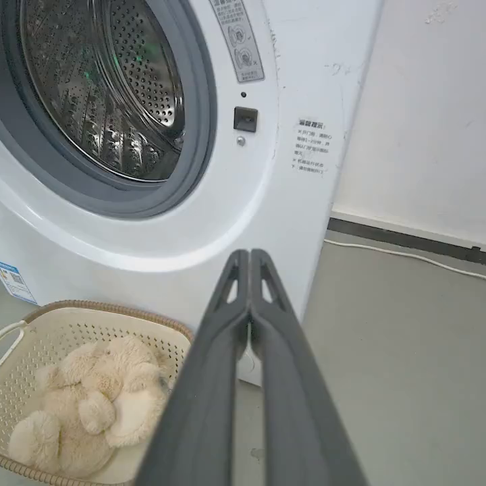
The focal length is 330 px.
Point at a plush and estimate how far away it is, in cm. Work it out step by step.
Pixel: (103, 392)
Edge pixels: (58, 363), (110, 456)
Apparent span = sqrt((110 - 58)**2 + (456 - 363)**2) = 107 px
Physical span ~ 14.9 cm
Distance = focal length * physical span / apparent span = 330 * 14.9 / 107 = 46.0 cm
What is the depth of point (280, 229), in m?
0.353
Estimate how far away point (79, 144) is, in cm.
52.3
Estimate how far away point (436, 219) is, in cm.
83.6
